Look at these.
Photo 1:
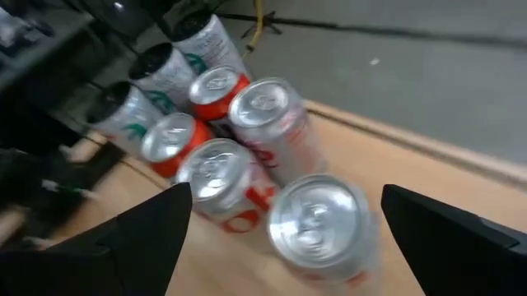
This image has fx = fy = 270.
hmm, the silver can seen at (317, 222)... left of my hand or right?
right
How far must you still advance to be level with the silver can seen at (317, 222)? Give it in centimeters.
3.0
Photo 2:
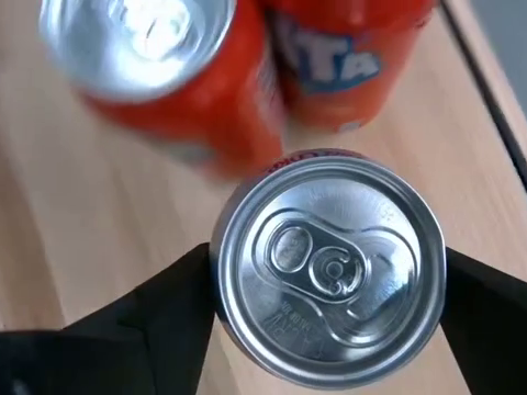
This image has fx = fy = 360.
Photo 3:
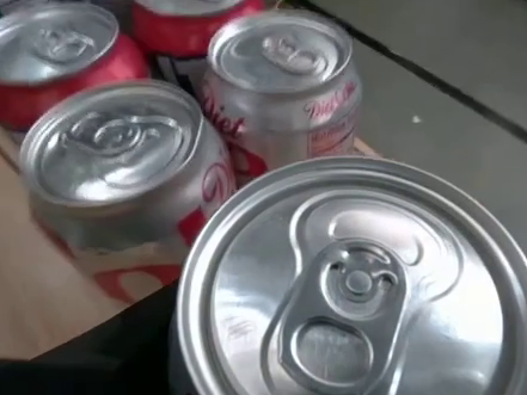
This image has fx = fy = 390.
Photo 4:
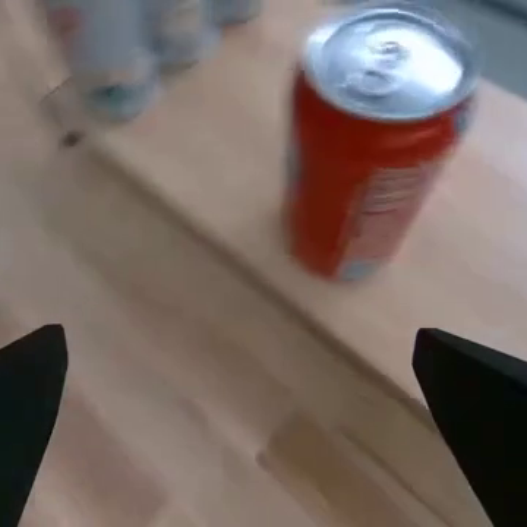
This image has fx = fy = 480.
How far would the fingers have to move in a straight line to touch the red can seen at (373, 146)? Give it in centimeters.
8.8
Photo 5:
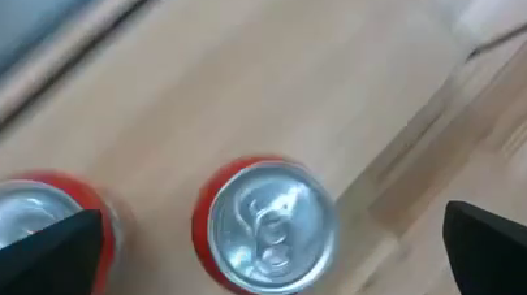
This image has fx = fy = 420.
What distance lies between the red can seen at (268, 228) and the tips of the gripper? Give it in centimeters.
6.1
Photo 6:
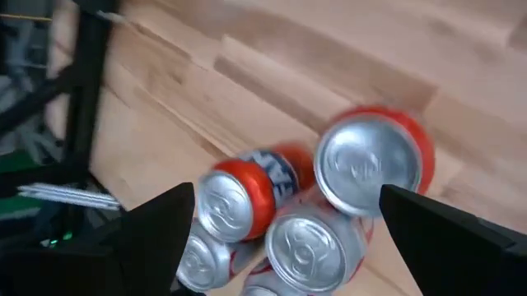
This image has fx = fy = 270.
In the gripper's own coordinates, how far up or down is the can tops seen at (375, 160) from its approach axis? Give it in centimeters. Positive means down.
-0.2
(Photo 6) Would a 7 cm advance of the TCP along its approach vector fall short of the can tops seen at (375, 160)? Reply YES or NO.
NO
